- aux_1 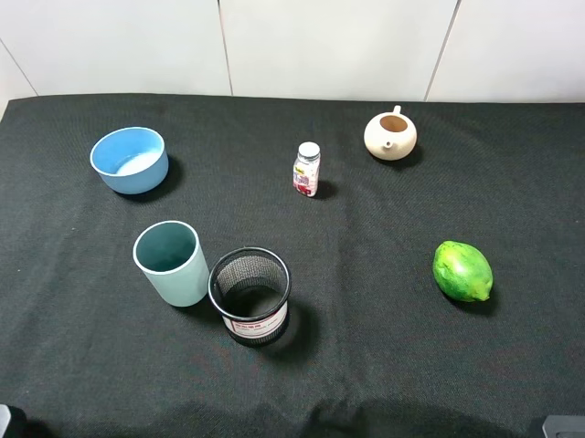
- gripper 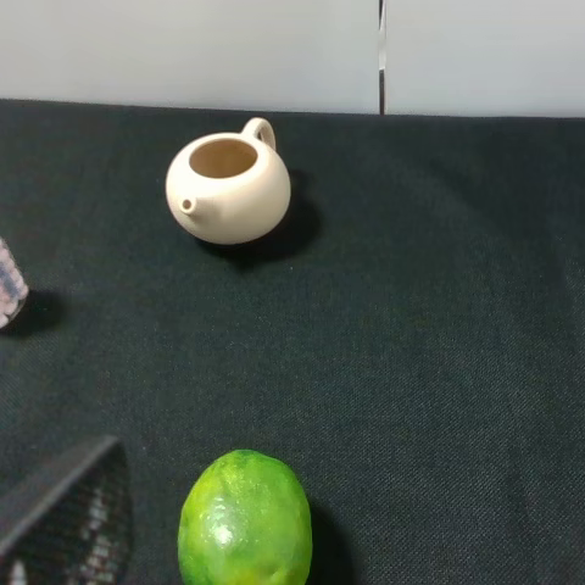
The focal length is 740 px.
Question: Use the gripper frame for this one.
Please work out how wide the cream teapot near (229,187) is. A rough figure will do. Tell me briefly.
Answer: Best guess: 9 cm.

